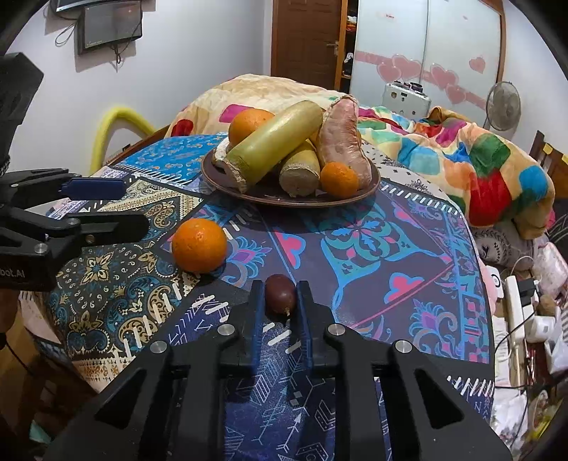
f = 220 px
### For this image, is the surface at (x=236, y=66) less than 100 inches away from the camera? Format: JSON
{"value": true}

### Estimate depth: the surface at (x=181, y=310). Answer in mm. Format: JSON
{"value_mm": 116}

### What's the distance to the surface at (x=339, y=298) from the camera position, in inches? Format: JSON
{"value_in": 5.1}

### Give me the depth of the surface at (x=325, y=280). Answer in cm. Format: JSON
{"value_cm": 13.9}

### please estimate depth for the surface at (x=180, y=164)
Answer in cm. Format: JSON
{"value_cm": 26.0}

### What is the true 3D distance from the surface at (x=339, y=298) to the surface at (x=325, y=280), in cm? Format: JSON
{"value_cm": 1.5}

